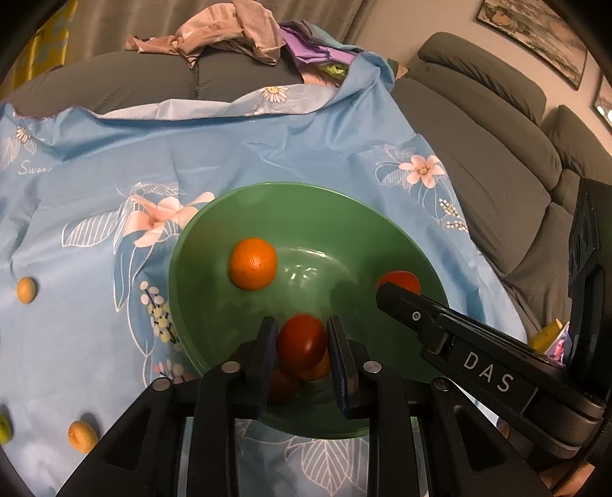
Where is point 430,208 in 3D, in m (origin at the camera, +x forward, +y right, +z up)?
(0.458, 0.277, 0.119)

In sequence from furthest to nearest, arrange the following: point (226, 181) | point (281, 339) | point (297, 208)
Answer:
point (226, 181) > point (297, 208) > point (281, 339)

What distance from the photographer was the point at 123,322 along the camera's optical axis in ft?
0.498

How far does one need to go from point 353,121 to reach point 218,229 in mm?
520

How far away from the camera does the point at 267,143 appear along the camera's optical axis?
1.235 feet

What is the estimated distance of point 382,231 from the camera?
0.222 m

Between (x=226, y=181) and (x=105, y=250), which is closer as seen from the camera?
(x=105, y=250)

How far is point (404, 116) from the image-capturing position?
0.546m

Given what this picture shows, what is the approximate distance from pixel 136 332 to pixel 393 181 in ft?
1.807

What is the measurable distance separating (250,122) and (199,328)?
0.456 metres

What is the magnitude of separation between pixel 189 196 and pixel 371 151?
1.473ft

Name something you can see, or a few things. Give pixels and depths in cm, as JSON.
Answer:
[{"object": "green bowl", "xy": [214, 229], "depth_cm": 16.8}, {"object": "red tomato", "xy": [302, 342], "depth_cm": 10.6}, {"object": "orange", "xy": [252, 263], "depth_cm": 18.8}]

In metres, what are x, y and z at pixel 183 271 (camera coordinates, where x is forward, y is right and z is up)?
(0.128, -0.073, -0.006)

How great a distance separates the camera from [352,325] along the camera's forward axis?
0.720 ft

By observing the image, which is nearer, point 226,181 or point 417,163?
point 226,181

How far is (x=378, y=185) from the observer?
1.557 ft

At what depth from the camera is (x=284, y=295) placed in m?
0.217

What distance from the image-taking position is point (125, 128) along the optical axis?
0.985 ft
